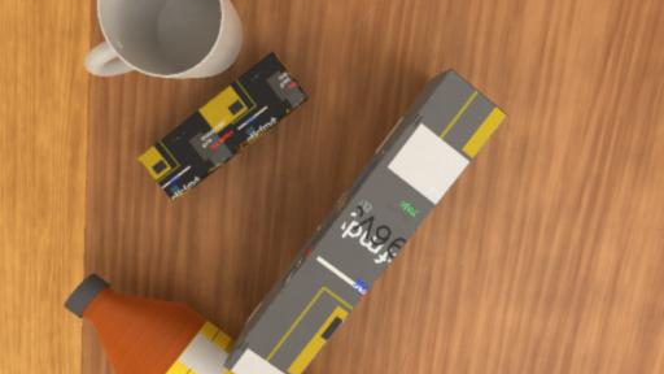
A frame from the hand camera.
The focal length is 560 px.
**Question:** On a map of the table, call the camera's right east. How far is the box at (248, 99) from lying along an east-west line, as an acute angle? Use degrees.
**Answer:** 37°

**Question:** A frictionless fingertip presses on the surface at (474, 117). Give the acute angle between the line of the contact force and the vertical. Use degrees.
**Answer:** 0°

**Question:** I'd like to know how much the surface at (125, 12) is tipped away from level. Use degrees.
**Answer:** 86°

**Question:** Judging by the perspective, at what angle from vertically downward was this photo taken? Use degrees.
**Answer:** 7°

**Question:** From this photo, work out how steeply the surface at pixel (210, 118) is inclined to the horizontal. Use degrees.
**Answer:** 0°

